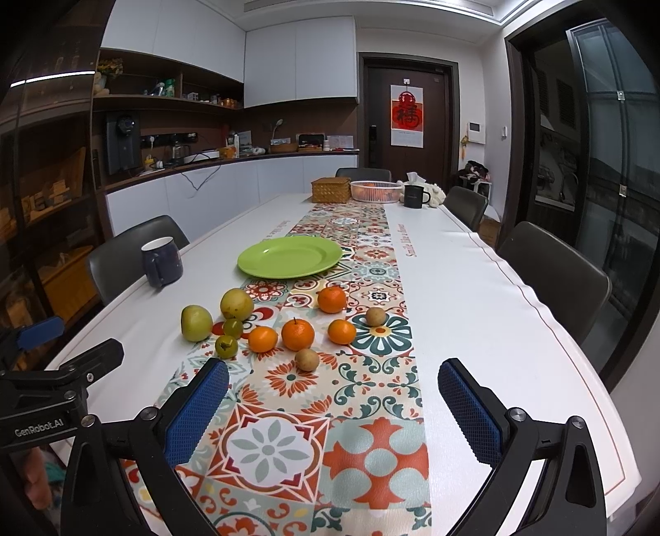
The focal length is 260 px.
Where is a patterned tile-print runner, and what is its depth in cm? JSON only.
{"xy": [324, 451], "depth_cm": 18.7}
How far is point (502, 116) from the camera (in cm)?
142.1
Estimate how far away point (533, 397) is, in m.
0.208
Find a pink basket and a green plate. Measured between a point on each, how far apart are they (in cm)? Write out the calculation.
Pink basket: pixel (363, 190), depth ~ 109.0 cm
Green plate: pixel (289, 257), depth ~ 54.1 cm
Difference in the image plane ~ 43.0 cm
Depth difference = 109.0 - 54.1 = 54.9 cm
Straight-line distance = sqrt(difference in the image plane**2 + depth difference**2) = sqrt(43.0**2 + 54.9**2) = 69.7 cm
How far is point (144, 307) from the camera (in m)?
0.379
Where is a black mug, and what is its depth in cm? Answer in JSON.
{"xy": [161, 259], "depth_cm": 42.4}
